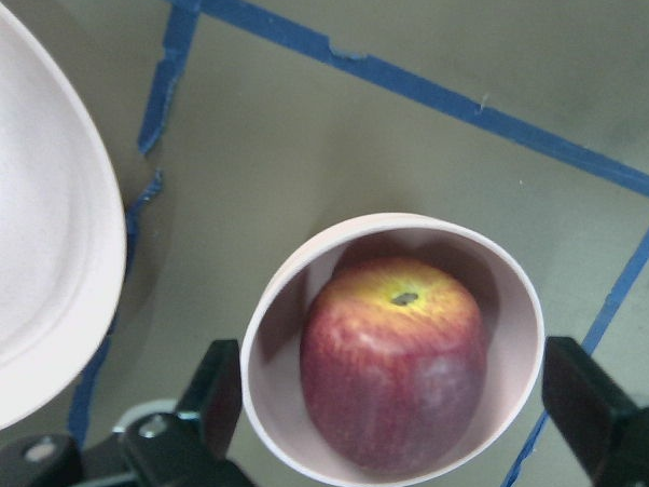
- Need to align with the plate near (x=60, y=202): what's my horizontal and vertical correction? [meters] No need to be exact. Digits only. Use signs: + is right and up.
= [-0.13, +0.04]
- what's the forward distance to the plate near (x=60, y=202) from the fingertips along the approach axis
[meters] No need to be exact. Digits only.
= 0.05
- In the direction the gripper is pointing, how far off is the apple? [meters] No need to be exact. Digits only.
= 0.02
